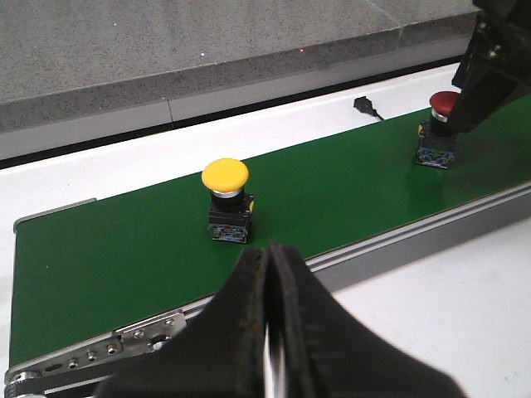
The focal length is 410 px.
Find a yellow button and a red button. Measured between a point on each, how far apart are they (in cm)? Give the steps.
Yellow button: pixel (226, 174), depth ≈ 31.6 cm
Red button: pixel (443, 101), depth ≈ 38.3 cm
Difference in the image plane ≈ 20.9 cm
Depth difference = 38.3 - 31.6 = 6.7 cm
Total distance = √(difference in the image plane² + depth difference²) = √(20.9² + 6.7²) = 21.9 cm
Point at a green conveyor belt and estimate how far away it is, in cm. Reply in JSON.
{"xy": [102, 265], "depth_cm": 35.9}
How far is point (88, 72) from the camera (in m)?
0.547
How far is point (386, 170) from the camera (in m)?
0.432
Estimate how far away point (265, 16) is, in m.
0.669
